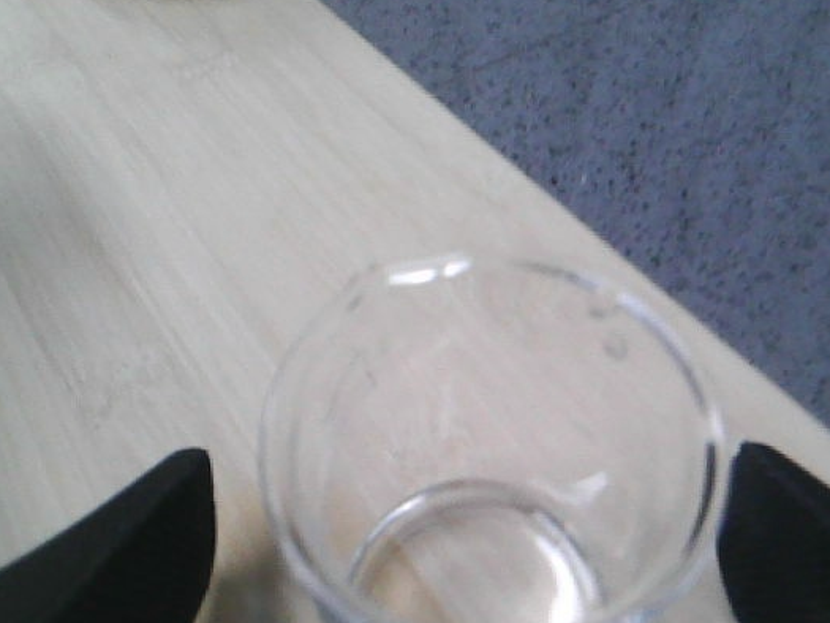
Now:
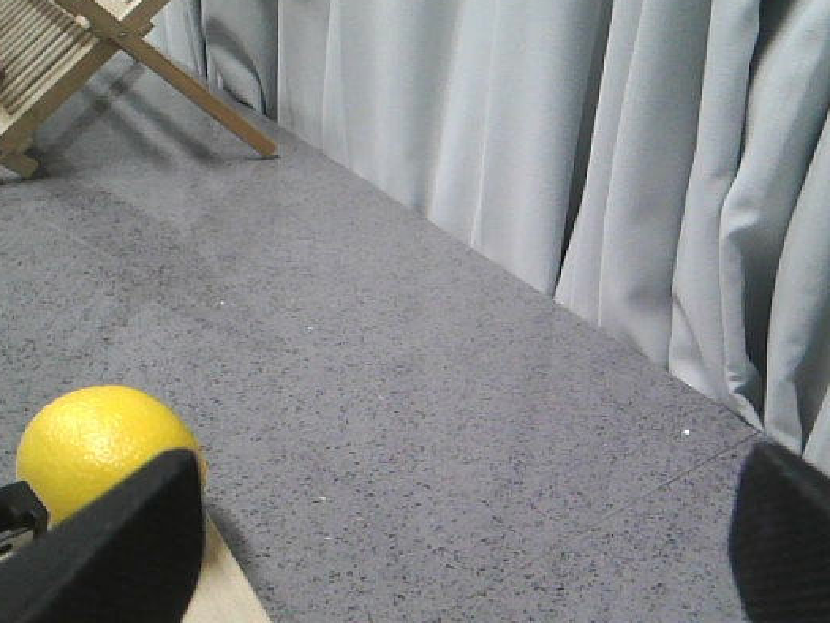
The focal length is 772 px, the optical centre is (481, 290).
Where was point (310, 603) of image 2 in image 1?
[385, 33]
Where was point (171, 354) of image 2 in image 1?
out of view
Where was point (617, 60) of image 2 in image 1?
out of view
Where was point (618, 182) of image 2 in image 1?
out of view
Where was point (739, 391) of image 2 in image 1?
out of view
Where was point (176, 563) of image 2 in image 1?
on the gripper
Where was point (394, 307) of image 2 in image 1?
out of view
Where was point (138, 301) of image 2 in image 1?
out of view
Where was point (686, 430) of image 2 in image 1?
out of view
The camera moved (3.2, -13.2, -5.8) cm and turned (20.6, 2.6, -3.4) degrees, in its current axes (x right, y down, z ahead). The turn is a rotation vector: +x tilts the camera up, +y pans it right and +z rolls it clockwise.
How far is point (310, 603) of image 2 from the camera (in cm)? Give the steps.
In image 1: (385, 33)
Lens distortion: small
Without the rotation = (385, 33) rotated by (-20.6, -2.6, 3.4) degrees = (361, 313)
Shift in y = 313 - 603 = -290 px
Pixels from centre = 313 - 290 = 23 px
Depth = (focal length × move down - pixels from centre × move ahead) / shift = (772 × (-13.2) - 23 × (-5.8)) / (-290) = (-10190.4 - (-133.4)) / (-290) = -10057 / (-290) = 34.7 cm
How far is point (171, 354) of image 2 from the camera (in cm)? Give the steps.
In image 1: out of view, so can't triangulate
Estimated depth ≈ 50.6 cm
